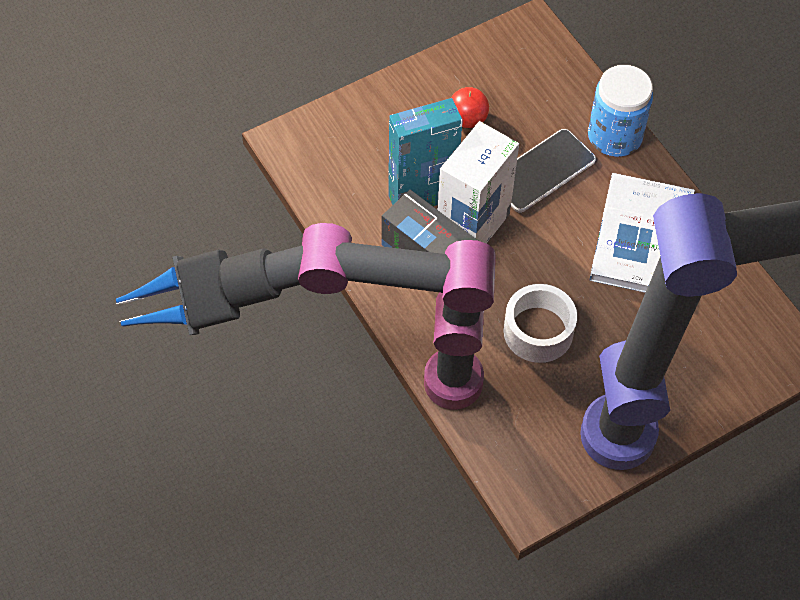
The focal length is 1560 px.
Query: Which of the spot at pixel (115, 195) and the phone at (548, 168) is at the front, depth-wise?
Result: The phone at (548, 168)
Query: Distance from camera to the spot at pixel (165, 213) minus distance to the book at (630, 232): what is it? [cm]
Result: 80 cm
Query: Straight-line distance, the spot at pixel (767, 208) to the book at (630, 232)? [cm]
Result: 52 cm
